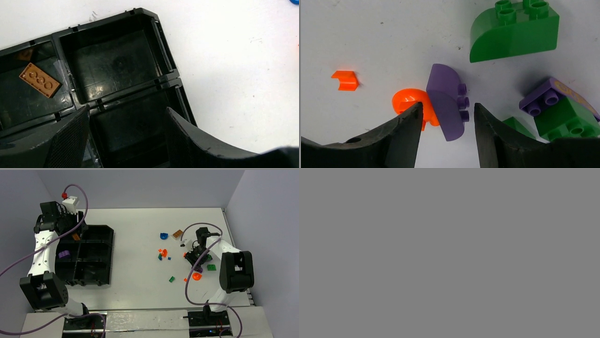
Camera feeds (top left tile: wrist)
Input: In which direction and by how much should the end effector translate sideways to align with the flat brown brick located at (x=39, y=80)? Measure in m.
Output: Looks like 0.162 m to the left.
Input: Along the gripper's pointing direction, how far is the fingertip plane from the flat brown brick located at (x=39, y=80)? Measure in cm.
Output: Approx. 14.8 cm.
